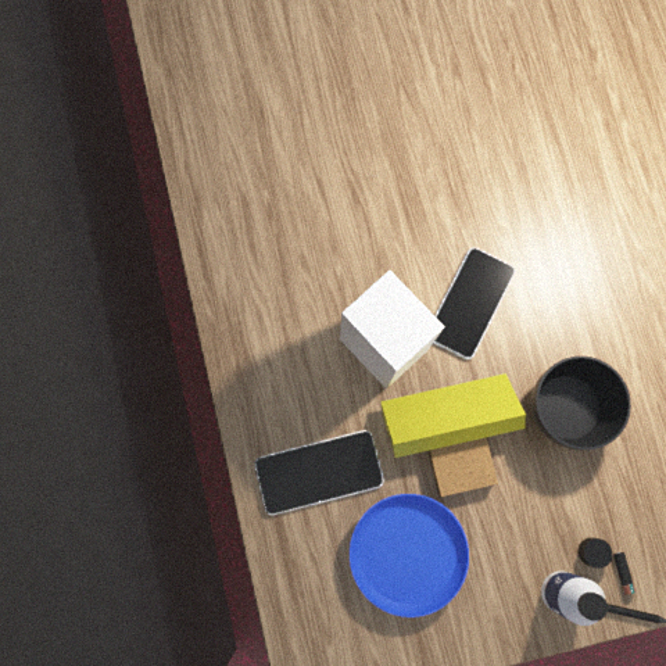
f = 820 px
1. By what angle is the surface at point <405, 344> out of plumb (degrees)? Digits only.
90
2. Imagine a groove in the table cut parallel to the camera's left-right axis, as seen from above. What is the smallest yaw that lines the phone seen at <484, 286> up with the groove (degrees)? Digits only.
62
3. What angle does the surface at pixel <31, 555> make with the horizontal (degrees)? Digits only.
90
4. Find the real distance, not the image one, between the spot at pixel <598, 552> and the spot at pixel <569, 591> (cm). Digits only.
10.1
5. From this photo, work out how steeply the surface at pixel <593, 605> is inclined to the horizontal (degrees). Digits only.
0
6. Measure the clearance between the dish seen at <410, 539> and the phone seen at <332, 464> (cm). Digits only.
1.9
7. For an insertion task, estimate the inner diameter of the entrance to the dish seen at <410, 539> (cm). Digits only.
14.6
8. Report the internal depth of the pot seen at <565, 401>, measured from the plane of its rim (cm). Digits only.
7.0
